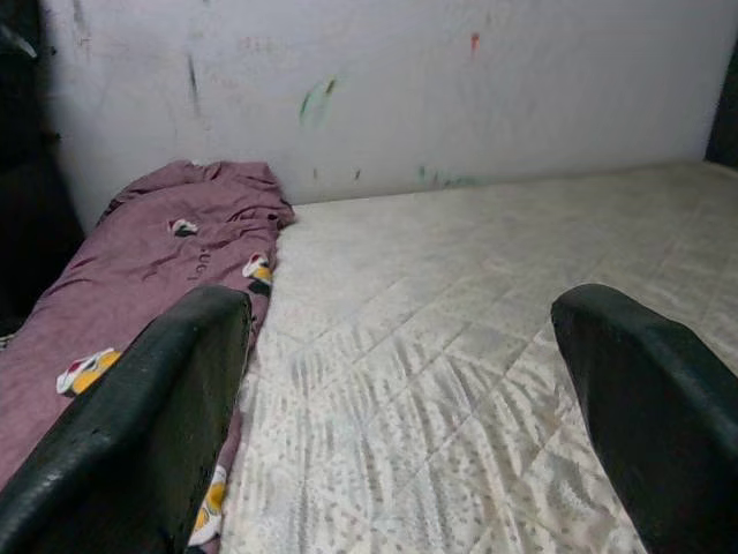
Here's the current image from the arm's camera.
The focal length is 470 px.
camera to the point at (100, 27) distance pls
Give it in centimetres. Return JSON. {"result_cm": 109.1}
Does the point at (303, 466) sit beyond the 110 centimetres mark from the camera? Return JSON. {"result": false}
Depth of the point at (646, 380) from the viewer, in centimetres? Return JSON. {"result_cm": 7.4}
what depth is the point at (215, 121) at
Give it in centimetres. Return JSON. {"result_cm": 120.5}
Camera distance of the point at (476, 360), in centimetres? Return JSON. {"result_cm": 67.6}
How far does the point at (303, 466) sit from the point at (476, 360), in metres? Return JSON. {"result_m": 0.284}
